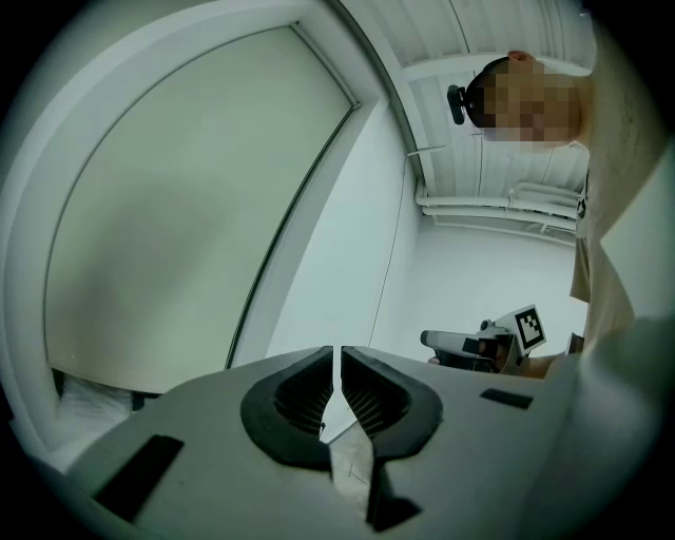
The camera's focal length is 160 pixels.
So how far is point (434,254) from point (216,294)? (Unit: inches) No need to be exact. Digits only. 80
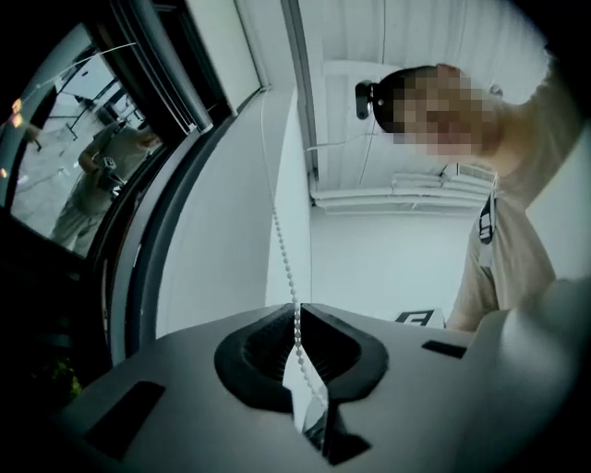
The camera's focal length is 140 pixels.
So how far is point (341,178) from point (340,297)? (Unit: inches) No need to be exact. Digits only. 61
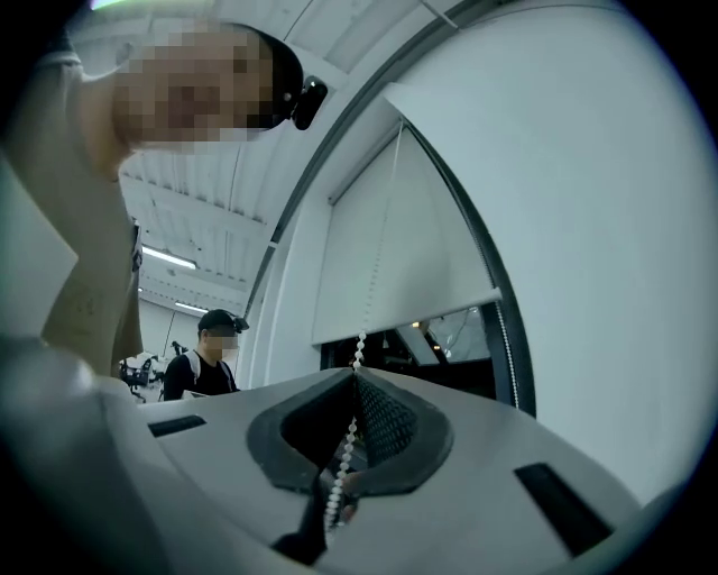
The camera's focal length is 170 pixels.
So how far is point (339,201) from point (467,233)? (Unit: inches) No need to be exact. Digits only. 41
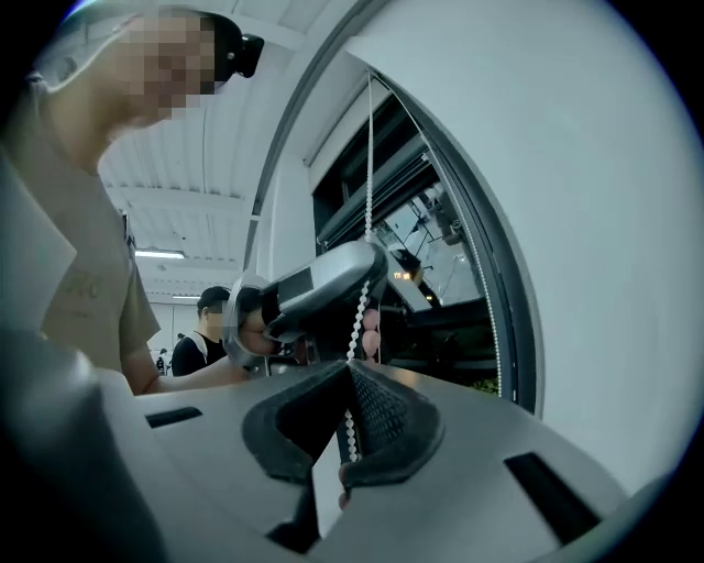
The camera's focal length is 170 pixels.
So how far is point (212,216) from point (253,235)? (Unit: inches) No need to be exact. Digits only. 26
